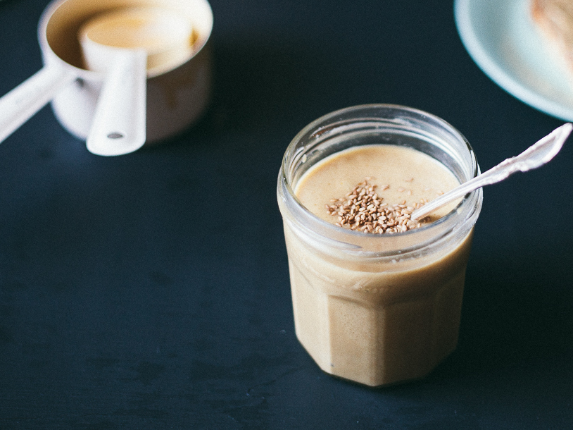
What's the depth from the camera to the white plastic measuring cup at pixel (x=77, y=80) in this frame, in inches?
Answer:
~21.8 in.
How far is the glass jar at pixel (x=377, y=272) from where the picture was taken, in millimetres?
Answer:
~462 mm.
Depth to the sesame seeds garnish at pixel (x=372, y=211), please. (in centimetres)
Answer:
~48.0 cm.
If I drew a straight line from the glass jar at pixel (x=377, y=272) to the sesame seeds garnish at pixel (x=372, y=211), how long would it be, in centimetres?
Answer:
~2.7 cm.
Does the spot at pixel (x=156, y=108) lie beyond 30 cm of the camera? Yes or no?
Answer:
Yes.
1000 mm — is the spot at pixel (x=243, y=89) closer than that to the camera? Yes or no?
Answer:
Yes.
